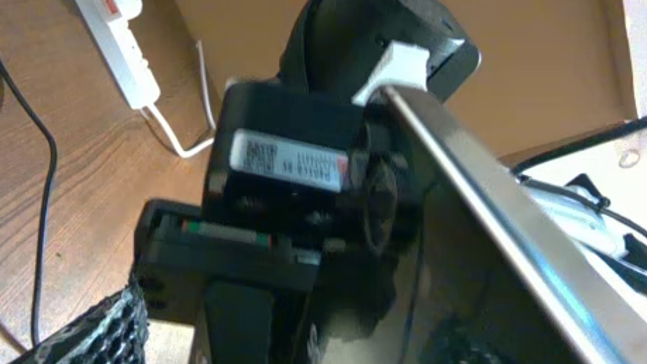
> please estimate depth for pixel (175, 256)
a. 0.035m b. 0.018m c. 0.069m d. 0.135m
d
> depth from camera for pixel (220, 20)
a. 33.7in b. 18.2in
a
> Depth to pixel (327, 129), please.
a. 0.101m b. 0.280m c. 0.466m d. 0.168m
a
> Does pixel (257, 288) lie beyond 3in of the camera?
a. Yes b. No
a
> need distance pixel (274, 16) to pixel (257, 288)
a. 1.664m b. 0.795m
b
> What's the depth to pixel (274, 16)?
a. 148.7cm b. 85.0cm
b
